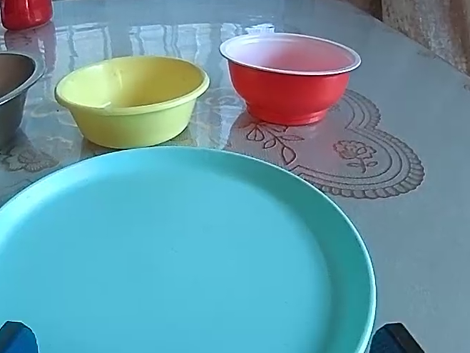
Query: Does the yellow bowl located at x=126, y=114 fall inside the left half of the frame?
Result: yes
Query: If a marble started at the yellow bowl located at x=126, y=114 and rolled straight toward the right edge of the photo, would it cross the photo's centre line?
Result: yes
